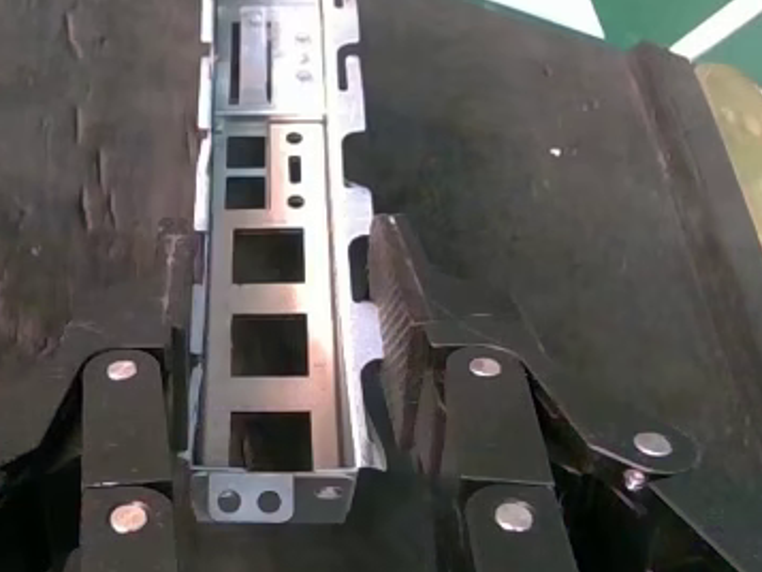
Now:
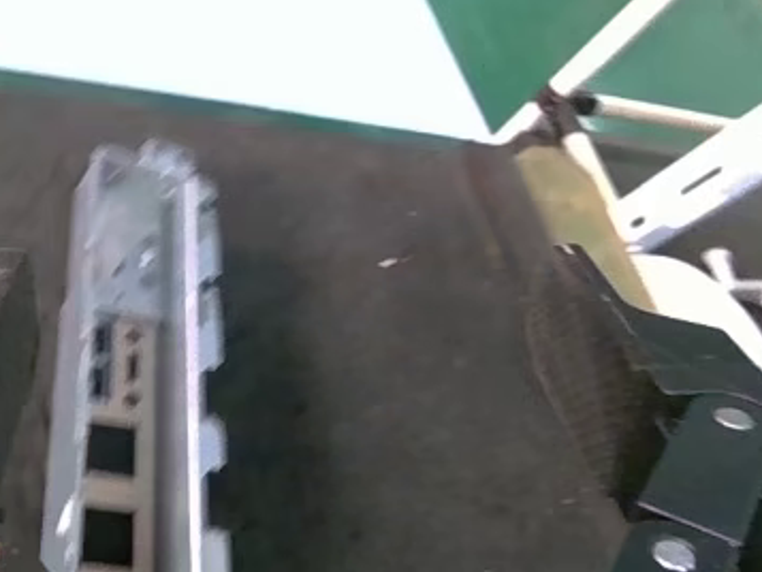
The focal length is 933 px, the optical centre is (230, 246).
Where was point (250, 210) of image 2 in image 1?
[420, 73]
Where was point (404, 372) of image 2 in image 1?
[568, 265]
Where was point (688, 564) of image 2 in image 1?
on the gripper
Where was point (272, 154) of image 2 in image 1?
[443, 21]
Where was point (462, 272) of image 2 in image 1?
[630, 175]
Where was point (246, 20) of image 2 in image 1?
out of view
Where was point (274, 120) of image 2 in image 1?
out of view
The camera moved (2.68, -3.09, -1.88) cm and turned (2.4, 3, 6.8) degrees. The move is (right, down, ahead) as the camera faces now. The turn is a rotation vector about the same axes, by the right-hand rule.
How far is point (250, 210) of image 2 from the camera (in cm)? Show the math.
Match in image 1: (420, 73)
Lens distortion: small
Corrected for the turn = (420, 73) rotated by (-2.4, -3, -6.8) degrees = (349, 96)
Parallax in y = 96 − 210 = -114 px
Pixels from centre = 96 − 246 = -150 px
Depth = (focal length × move down − pixels from centre × move ahead) ÷ parallax = (933 × (-3.09) − (-150) × (-1.88)) ÷ (-114) = (-2882.97 − 282) ÷ (-114) = -3164.97 ÷ (-114) = 27.8 cm
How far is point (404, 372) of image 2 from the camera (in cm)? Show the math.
Match in image 1: (568, 265)
Lens distortion: small
Corrected for the turn = (568, 265) rotated by (-2.4, -3, -6.8) degrees = (516, 267)
Parallax in x = 516 − 404 = 112 px
Pixels from centre = 516 − 230 = 286 px
Depth = (focal length × move right − pixels from centre × move ahead) ÷ parallax = (933 × 2.68 − 286 × (-1.88)) ÷ 112 = (2500.44 − (-537.68)) ÷ 112 = 3038.12 ÷ 112 = 27.1 cm
